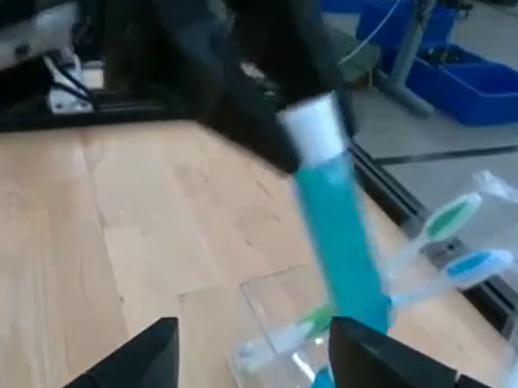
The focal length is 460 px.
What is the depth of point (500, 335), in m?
0.38
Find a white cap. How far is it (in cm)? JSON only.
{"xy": [309, 119], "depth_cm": 15.5}
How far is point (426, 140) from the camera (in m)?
2.46
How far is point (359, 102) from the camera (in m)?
2.76
